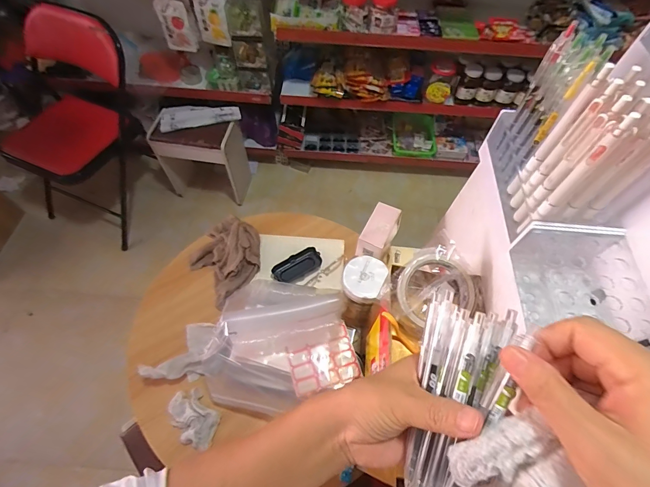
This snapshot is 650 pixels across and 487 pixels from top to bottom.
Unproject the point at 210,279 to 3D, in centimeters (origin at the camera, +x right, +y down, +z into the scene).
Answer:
(-24.8, 7.8, 74.8)

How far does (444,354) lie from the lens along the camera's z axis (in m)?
0.243

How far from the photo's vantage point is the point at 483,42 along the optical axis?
1311 mm

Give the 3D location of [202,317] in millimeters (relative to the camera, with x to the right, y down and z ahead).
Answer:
(-256, 155, 715)

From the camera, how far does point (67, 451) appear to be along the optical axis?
122.1 centimetres

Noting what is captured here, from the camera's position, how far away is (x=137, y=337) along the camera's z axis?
68.2 centimetres

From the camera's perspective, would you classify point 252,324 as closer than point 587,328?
No

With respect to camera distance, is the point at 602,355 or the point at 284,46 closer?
the point at 602,355

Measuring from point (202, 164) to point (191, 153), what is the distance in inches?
3.86

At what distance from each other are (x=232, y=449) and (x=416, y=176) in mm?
1693

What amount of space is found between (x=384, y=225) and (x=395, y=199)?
1.269m

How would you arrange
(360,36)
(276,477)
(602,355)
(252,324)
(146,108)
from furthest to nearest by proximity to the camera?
(146,108) → (360,36) → (252,324) → (276,477) → (602,355)

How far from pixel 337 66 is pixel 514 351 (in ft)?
5.118

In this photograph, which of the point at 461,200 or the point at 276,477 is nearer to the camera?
the point at 276,477

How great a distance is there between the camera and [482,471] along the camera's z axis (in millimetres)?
195

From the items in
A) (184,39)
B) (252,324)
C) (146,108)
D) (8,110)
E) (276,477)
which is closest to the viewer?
(276,477)

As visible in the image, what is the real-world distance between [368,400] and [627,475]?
0.470ft

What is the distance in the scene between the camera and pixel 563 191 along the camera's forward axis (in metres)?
0.275

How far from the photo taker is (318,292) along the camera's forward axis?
2.218ft

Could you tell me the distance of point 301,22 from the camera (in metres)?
1.234

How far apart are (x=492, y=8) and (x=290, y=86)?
91.3cm

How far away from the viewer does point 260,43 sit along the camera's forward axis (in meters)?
1.288

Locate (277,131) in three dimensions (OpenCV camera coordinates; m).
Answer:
(-0.229, -0.538, 1.646)
